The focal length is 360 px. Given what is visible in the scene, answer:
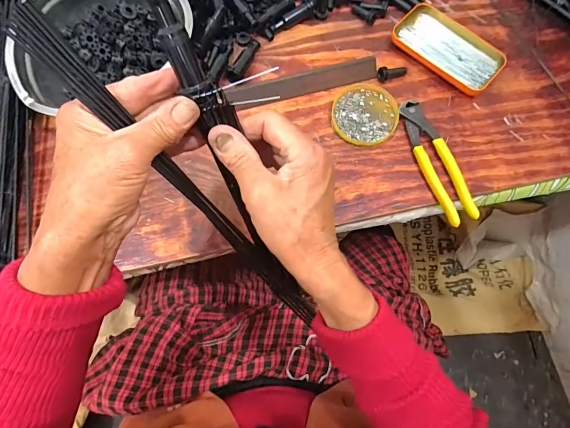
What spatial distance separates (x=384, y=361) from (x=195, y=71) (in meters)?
0.243

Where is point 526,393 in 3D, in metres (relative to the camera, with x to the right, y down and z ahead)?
(0.713, 0.530, 1.035)

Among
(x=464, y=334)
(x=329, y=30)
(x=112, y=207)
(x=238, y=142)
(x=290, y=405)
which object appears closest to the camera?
(x=112, y=207)

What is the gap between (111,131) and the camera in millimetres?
238

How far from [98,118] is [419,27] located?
44.5cm

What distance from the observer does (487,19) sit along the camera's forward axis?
0.508 m

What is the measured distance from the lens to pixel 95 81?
0.233 m

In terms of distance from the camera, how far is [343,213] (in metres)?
0.424

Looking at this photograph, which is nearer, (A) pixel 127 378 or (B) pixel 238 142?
(B) pixel 238 142

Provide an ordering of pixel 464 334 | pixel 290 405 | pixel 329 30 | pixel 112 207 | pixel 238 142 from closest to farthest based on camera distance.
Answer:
pixel 112 207 → pixel 238 142 → pixel 290 405 → pixel 329 30 → pixel 464 334

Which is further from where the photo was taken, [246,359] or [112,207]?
[246,359]

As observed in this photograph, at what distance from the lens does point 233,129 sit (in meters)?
0.258

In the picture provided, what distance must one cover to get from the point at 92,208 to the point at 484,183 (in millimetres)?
425

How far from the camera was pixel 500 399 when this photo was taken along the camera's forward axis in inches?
40.42

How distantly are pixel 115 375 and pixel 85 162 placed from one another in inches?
14.83

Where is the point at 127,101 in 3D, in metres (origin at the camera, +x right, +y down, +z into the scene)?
(-0.107, -0.076, 0.247)

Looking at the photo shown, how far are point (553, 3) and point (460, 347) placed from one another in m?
0.928

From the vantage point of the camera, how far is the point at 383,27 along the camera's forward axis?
1.660 feet

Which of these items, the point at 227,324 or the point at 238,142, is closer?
the point at 238,142

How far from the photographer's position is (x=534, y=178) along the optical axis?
1.433ft

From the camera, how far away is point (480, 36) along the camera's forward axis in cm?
49.8

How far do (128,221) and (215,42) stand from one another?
32.2 cm

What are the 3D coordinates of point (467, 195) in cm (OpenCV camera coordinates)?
(21.7, -2.2, 41.8)
